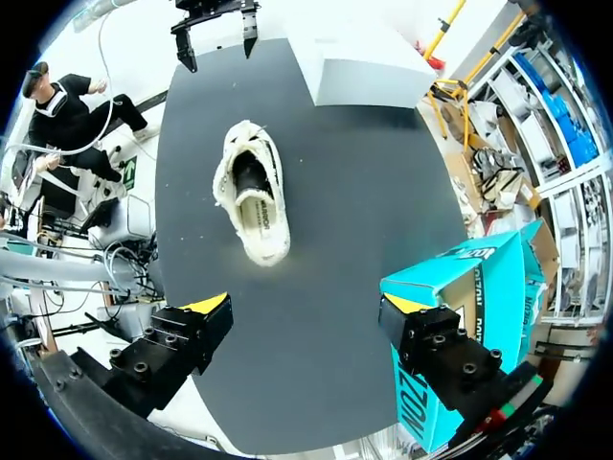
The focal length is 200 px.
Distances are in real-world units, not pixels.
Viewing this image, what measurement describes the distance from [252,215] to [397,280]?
257 mm

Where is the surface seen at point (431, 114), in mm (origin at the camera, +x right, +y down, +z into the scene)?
(1147, -1050, 1401)

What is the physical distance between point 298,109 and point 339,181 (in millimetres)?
194

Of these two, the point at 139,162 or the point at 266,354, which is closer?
the point at 266,354

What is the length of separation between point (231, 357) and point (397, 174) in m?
0.489

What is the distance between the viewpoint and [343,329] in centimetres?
32.4

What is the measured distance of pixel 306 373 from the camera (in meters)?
0.303

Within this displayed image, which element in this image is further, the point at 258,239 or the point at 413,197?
the point at 413,197

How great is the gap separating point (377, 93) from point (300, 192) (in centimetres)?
30.7

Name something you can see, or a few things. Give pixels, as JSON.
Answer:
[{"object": "shoe", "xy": [252, 196]}, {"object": "teal shoebox", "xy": [478, 288]}]

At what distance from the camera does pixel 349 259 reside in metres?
0.348

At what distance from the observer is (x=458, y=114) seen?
1347mm

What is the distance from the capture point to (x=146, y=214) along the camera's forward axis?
0.887 meters

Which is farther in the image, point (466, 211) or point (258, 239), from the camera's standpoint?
point (466, 211)

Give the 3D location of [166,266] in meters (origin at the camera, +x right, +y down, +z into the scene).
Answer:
(-0.269, 0.074, 0.313)

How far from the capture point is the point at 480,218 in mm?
1149

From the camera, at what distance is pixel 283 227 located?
29.5 centimetres

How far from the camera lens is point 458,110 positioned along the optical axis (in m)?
1.359
